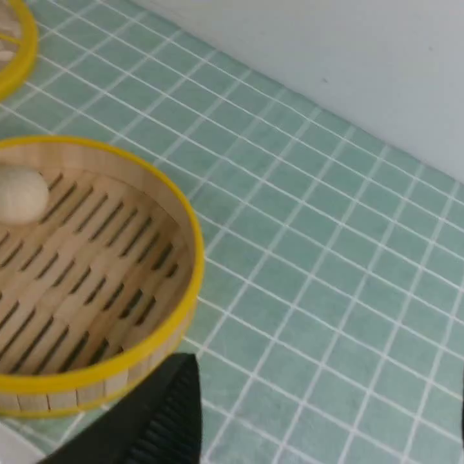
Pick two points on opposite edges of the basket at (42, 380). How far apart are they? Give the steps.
Real size ≈ 22.5 cm
Opposite edges: (43, 136), (43, 417)
Size in pixels = 417 − 136 = 281 px
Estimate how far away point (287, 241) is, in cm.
58.0
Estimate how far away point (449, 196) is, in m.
0.684
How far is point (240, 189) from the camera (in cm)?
60.1
